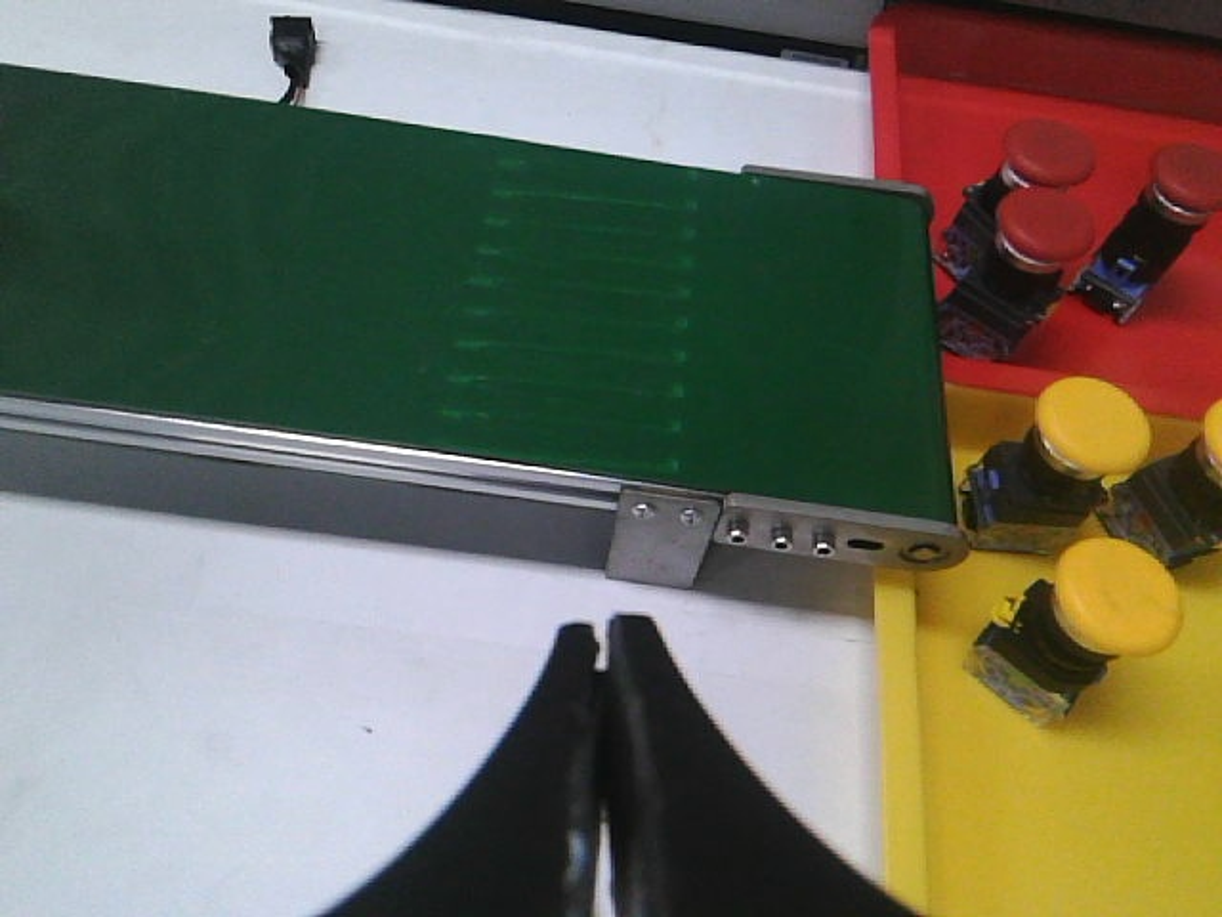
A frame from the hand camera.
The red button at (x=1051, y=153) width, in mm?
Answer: 36 mm
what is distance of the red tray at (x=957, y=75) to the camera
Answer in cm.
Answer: 52.7 cm
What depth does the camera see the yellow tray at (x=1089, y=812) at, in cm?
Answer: 32.2 cm
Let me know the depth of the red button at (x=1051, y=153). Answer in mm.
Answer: 386 mm
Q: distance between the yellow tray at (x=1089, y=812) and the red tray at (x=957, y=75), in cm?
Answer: 38.8 cm
